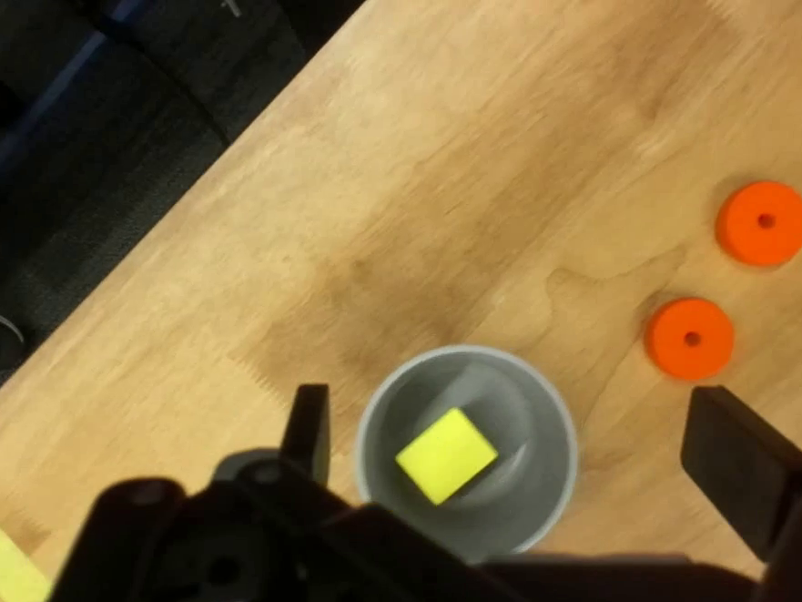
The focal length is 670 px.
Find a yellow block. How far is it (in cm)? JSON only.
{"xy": [446, 455], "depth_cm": 28.6}
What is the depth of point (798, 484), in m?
0.119
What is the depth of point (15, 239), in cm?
114.6
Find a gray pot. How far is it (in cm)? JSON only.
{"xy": [524, 474], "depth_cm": 29.9}
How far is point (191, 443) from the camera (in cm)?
33.1
